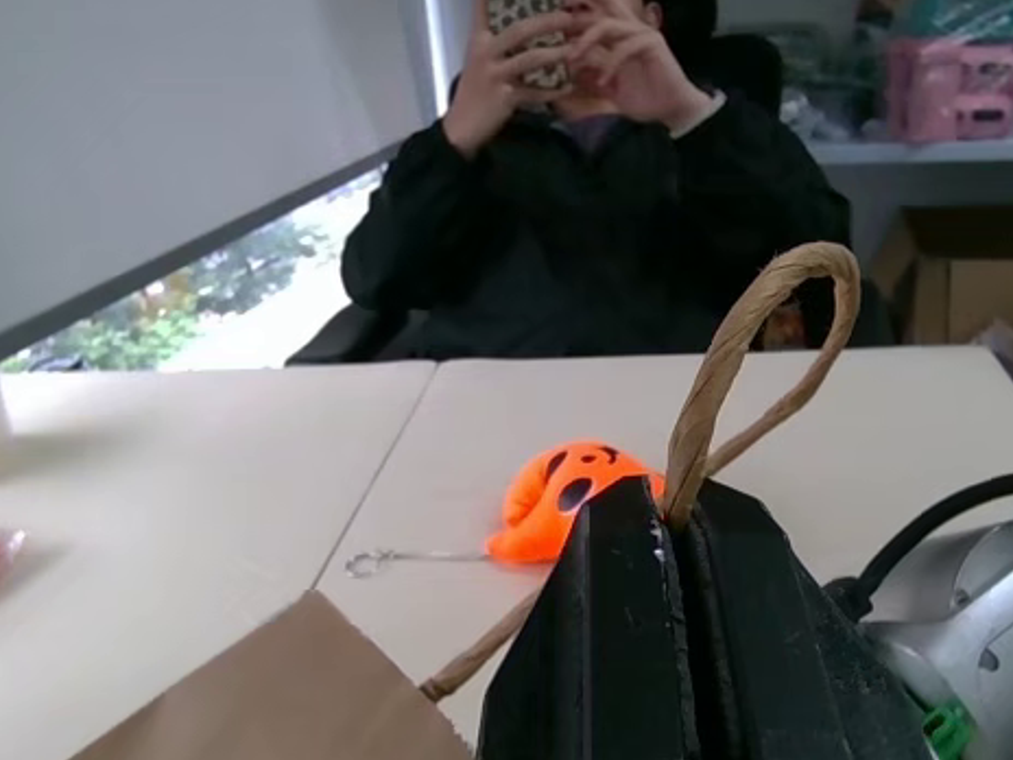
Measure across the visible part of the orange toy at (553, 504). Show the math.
Real span ≈ 8.4 cm
Edges: (488, 544), (630, 458)
Span in pixels = sqrt((630 - 488)^2 + (544 - 458)^2) = 166 px
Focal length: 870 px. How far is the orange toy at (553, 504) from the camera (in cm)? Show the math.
Distance = focal length * real span / span in pixels = 870 * 8.4 / 166 = 44.0 cm
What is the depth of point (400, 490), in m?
0.514
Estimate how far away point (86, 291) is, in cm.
102.7
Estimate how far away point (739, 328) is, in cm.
9.2
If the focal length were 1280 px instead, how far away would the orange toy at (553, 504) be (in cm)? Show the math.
Distance = focal length * real span / span in pixels = 1280 * 8.4 / 166 = 64.8 cm
